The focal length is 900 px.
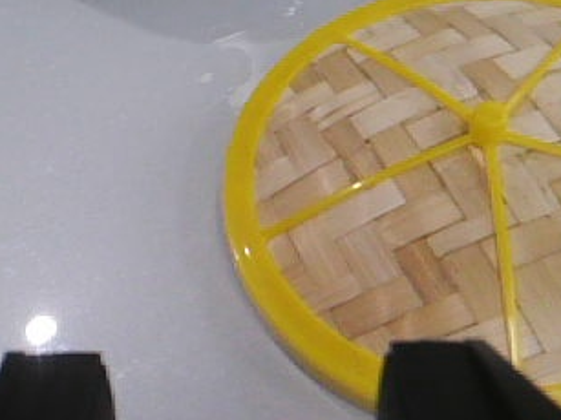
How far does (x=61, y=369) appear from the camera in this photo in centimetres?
9.7

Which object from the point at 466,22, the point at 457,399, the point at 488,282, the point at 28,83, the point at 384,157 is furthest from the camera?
the point at 28,83

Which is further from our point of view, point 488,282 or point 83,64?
point 83,64

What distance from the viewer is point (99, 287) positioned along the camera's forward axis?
1.280ft

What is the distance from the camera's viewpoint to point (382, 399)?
4.32 inches

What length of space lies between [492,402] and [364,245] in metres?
0.260

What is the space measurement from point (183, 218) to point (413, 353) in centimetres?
30.7

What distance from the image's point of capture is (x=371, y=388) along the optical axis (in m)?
0.336

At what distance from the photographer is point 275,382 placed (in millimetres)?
359

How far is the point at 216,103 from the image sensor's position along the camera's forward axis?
0.441 meters

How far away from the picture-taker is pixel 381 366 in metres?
0.329

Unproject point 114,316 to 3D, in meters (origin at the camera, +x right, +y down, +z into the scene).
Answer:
(-0.071, 0.045, 0.382)

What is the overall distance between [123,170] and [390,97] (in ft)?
0.428

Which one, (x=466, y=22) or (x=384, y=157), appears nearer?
(x=384, y=157)

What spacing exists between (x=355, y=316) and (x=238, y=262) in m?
0.055

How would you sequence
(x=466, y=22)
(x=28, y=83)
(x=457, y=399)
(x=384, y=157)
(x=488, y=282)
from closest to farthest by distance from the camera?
(x=457, y=399)
(x=488, y=282)
(x=384, y=157)
(x=466, y=22)
(x=28, y=83)

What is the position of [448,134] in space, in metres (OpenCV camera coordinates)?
(0.068, -0.031, 0.368)

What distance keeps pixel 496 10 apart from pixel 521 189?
10.8cm

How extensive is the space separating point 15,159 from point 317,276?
0.565 ft

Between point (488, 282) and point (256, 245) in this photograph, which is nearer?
point (488, 282)

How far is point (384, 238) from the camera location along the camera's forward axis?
0.353 meters

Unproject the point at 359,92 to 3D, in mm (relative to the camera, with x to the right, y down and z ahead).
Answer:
(34, -52, 395)

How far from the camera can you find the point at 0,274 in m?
0.399
